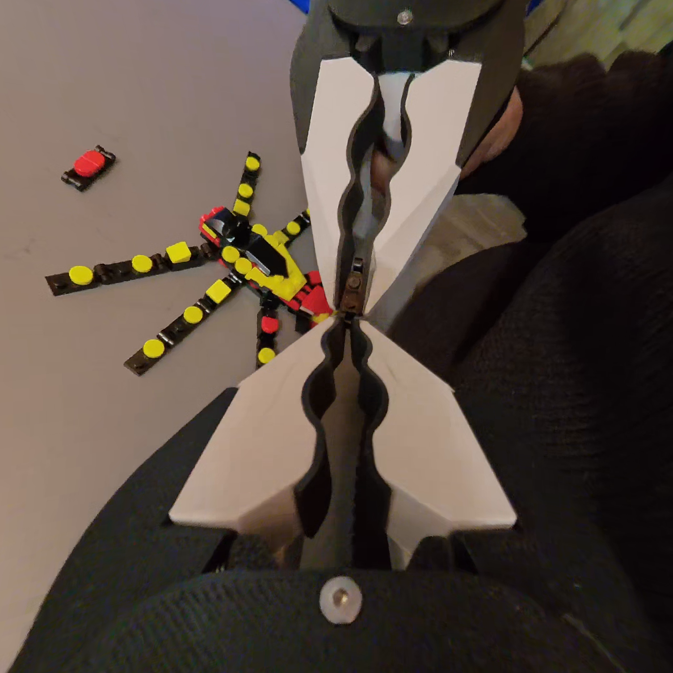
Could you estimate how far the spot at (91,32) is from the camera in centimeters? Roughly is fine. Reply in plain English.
Depth: 22 centimetres.

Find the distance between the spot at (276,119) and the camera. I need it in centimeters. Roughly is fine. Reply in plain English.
The spot at (276,119) sits about 27 centimetres away.

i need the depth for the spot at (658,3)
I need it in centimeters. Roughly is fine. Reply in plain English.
About 334 centimetres.

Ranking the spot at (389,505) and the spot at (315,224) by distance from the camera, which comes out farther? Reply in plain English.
The farther one is the spot at (315,224).

